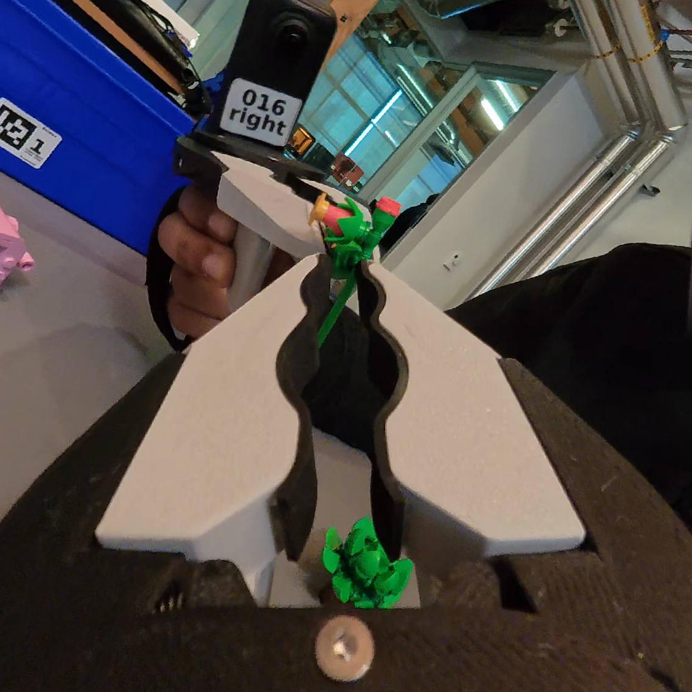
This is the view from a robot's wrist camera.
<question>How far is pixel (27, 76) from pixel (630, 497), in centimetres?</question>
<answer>39.6 centimetres.</answer>
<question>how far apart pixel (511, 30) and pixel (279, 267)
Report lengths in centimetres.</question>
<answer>431.1 centimetres.</answer>
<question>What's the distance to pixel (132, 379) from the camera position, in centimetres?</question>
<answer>27.0 centimetres.</answer>
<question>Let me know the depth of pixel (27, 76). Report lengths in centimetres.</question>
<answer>31.0 centimetres.</answer>
